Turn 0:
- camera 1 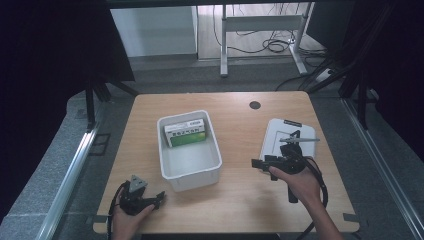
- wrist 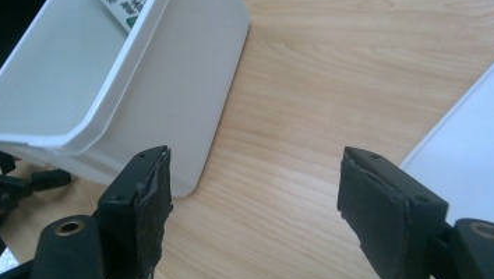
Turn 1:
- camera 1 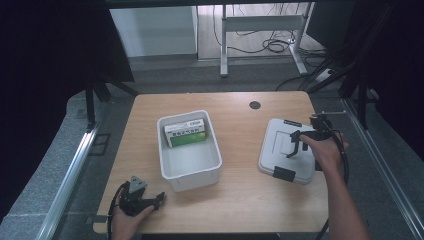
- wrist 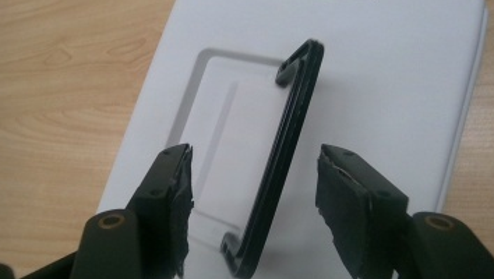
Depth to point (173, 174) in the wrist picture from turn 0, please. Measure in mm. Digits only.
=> 234
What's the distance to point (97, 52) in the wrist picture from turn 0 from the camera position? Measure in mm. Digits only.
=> 340
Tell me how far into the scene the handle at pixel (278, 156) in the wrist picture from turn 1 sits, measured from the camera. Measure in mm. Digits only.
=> 121
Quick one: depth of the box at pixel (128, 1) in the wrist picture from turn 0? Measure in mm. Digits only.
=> 327
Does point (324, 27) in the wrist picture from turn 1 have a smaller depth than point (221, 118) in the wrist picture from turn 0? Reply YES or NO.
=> YES
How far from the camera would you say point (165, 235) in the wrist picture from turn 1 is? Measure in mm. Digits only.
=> 72
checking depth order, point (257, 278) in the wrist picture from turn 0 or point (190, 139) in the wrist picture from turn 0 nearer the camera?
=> point (257, 278) in the wrist picture from turn 0
